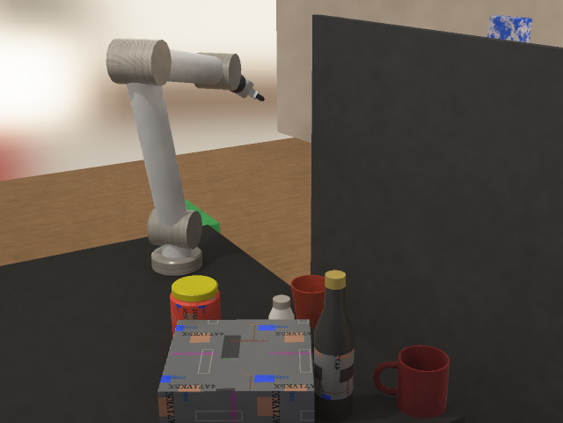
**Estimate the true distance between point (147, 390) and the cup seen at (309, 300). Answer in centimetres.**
about 33.9 centimetres

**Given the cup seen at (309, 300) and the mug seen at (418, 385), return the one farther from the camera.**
the cup

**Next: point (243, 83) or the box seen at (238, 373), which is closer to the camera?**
the box seen at (238, 373)

